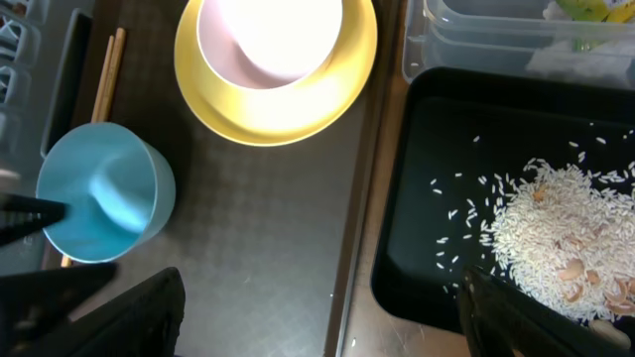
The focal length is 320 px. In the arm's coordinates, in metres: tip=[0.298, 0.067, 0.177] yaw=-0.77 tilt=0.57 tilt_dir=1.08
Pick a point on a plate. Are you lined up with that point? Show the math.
Plate: at (261, 118)
Spot straight below the gripper: (352, 242)
Gap right in the image ~ -0.082 m
Gap up in the image ~ 0.111 m
Image right, in the arm's axes = (cos(yaw), sin(yaw)) = (cos(-0.77), sin(-0.77)) = (0.718, -0.696)
Image up, in the arm's axes = (-sin(yaw), cos(yaw)) = (0.696, 0.718)
Move = gap right * image right + gap up * image up = -0.082 * (0.718, -0.696) + 0.111 * (0.696, 0.718) = (0.018, 0.137) m
New position = tip + move = (0.298, 0.067) + (0.018, 0.137) = (0.316, 0.204) m
Length of the move = sqrt(0.018**2 + 0.137**2) = 0.138 m
Lined up (within 0.02 m)? 0.138 >= 0.02, so no
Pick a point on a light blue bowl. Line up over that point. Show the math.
Light blue bowl: at (106, 175)
Spot straight below the gripper: (352, 242)
Gap right in the image ~ -0.246 m
Gap up in the image ~ 0.061 m
Image right, in the arm's axes = (cos(yaw), sin(yaw)) = (cos(-0.77), sin(-0.77)) = (0.718, -0.696)
Image up, in the arm's axes = (-sin(yaw), cos(yaw)) = (0.696, 0.718)
Move = gap right * image right + gap up * image up = -0.246 * (0.718, -0.696) + 0.061 * (0.696, 0.718) = (-0.134, 0.215) m
New position = tip + move = (0.298, 0.067) + (-0.134, 0.215) = (0.164, 0.282) m
Length of the move = sqrt((-0.134)**2 + 0.215**2) = 0.253 m
Lined up to begin with (within 0.02 m)? 0.253 >= 0.02, so no
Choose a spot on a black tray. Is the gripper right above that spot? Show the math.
Black tray: at (528, 114)
Spot straight below the gripper: (352, 242)
Gap right in the image ~ 0.144 m
Gap up in the image ~ 0.105 m
Image right, in the arm's axes = (cos(yaw), sin(yaw)) = (cos(-0.77), sin(-0.77)) = (0.718, -0.696)
Image up, in the arm's axes = (-sin(yaw), cos(yaw)) = (0.696, 0.718)
Move = gap right * image right + gap up * image up = 0.144 * (0.718, -0.696) + 0.105 * (0.696, 0.718) = (0.176, -0.025) m
New position = tip + move = (0.298, 0.067) + (0.176, -0.025) = (0.474, 0.042) m
Length of the move = sqrt(0.176**2 + (-0.025)**2) = 0.178 m
Lined up (within 0.02 m)? 0.178 >= 0.02, so no
